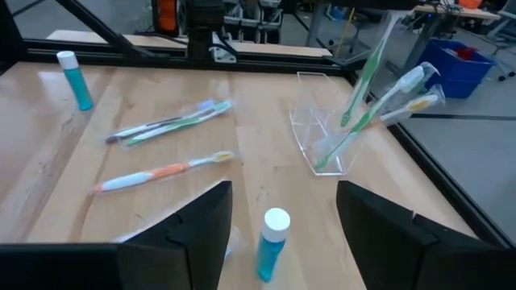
lateral correction for the blue-bristled toothbrush @ [409, 80]: Right.
the small blue bottle @ [67, 59] forward separation from the jaw tips along the gripper's pointing direction: 12.1 inches.
sideways alignment to the small blue bottle @ [67, 59]: Left by 11.6 inches.
